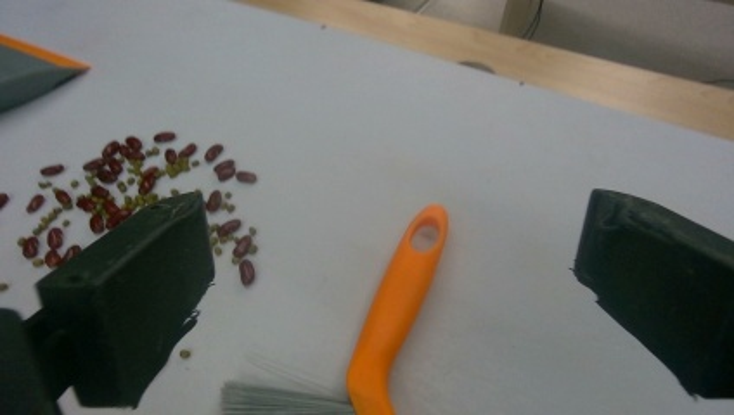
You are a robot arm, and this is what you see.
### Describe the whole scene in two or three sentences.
A white tabletop holds a scattered pile of dark red beans and small green beans on the left, with an orange-handled brush with grey bristles near the bottom centre. Two dark gripper fingers reach in from the left and right sides. Part of a grey object with an orange edge is visible at the upper left, and a wooden strip runs along the table's far edge.

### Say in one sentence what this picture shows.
A gripper's two dark fingers are over a white table with an orange-handled brush and scattered red and green beans.

### How far away from the viewer does pixel x=407, y=56 sit?
34.9 centimeters

### How far is it from pixel x=572, y=163 over to the brush at x=393, y=303?
17.0 centimeters

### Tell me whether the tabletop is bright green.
No, it is white.

### How much distance separates the camera from the brush at x=393, y=303?
19.1 centimeters

### Check whether the distance from the camera to pixel x=270, y=106 is below 70 centimeters. (Y/N)
Y

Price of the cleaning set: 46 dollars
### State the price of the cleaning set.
46 dollars

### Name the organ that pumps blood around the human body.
The heart

